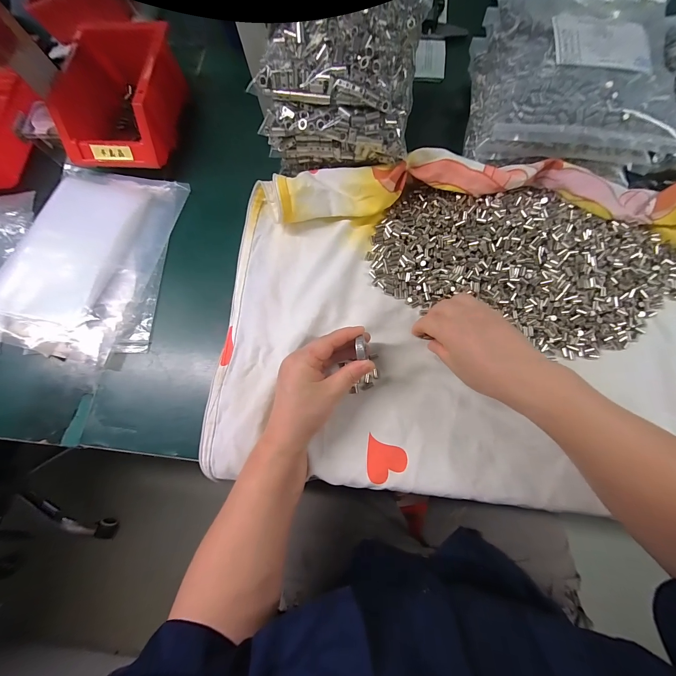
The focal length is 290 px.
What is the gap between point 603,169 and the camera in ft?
1.171

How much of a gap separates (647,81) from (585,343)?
27.6cm

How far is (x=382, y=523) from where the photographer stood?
418mm

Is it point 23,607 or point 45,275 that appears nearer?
point 45,275

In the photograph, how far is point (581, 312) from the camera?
326mm

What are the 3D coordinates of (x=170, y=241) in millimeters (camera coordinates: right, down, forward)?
(-222, -128, 389)

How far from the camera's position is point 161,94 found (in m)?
0.378

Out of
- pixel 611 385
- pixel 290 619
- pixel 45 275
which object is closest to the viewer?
pixel 290 619

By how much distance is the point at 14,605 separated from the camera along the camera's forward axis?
0.855 m

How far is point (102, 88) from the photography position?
16.45 inches

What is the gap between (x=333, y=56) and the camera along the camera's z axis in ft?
0.934

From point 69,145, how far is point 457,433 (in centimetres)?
59.4

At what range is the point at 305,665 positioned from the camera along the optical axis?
189 mm

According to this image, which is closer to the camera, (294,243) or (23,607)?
(294,243)

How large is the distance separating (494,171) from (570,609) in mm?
547

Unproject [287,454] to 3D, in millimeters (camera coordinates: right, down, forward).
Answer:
(-46, 105, 263)

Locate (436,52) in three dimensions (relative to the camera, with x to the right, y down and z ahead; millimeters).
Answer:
(156, -451, 462)

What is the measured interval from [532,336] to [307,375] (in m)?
0.260

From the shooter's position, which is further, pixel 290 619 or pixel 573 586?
pixel 573 586

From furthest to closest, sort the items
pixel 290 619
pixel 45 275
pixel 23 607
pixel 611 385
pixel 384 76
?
pixel 23 607, pixel 45 275, pixel 611 385, pixel 384 76, pixel 290 619

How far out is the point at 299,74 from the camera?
0.292 metres

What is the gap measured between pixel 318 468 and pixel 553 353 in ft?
0.944

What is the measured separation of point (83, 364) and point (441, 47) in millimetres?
687
